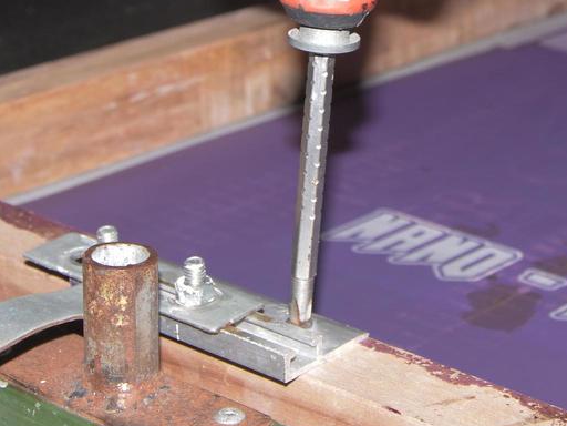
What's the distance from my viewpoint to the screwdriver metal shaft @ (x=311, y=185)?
Maybe 56.4 cm.

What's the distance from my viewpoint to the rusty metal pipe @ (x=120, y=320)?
Maybe 52.8 cm.

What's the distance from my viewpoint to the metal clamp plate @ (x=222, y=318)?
Maybe 56.5 cm.

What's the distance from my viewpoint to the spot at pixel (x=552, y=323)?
Maybe 66.9 cm.

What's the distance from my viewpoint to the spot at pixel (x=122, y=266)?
Maybe 52.6 cm.

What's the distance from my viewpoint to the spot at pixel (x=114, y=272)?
Maybe 52.3 cm.

